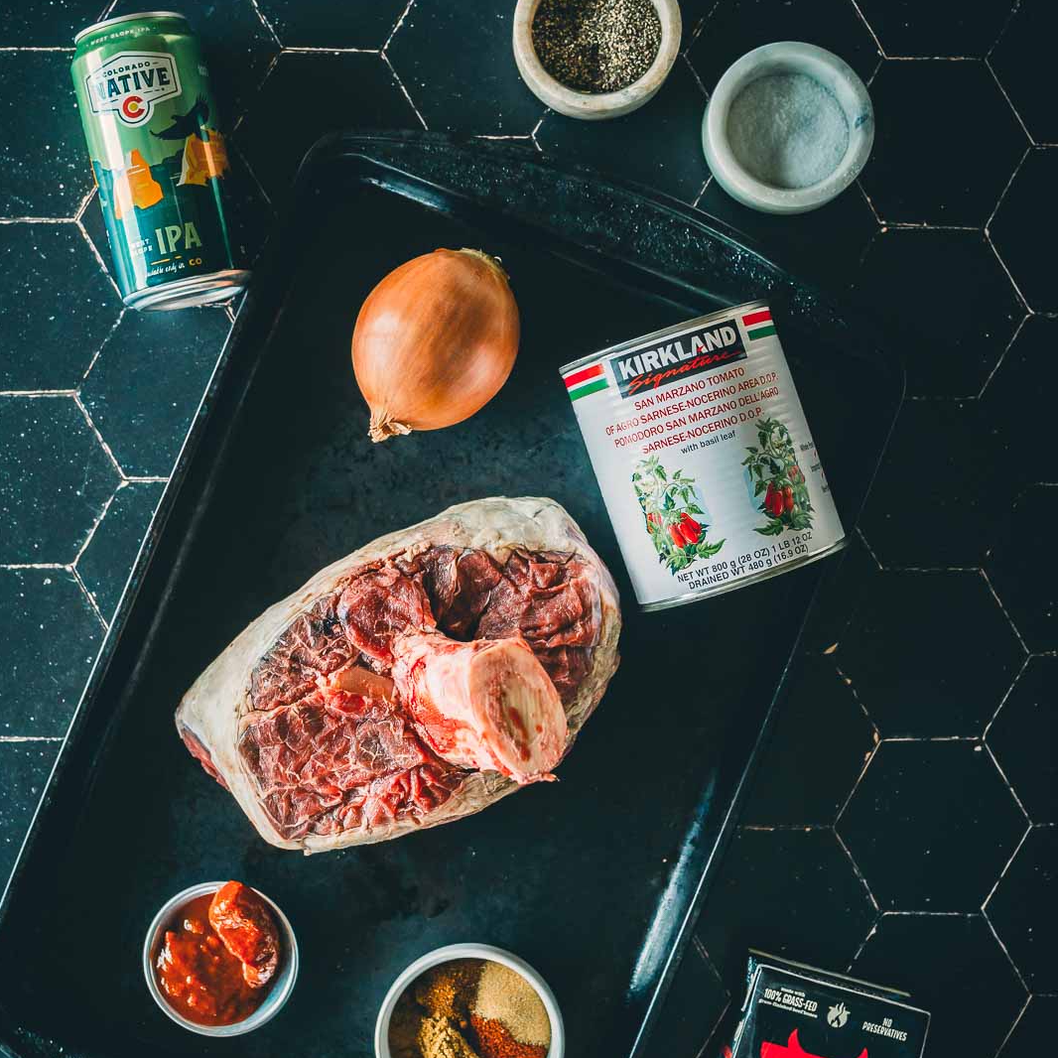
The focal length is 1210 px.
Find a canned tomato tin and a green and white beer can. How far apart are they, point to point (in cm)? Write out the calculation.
Canned tomato tin: pixel (705, 455), depth ≈ 46.9 cm
Green and white beer can: pixel (157, 160), depth ≈ 50.3 cm
Gap across the image ≈ 25.6 cm
Depth gap = 50.3 − 46.9 = 3.4 cm
Distance = √(gap across the image² + depth gap²) = √(25.6² + 3.4²) = 25.8 cm
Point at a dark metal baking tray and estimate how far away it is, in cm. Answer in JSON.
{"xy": [463, 874], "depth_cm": 54.7}
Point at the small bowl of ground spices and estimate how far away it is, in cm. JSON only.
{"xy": [469, 1039], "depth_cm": 52.5}
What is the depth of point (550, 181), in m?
0.520
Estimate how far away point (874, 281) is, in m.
0.572
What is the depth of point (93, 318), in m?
0.568
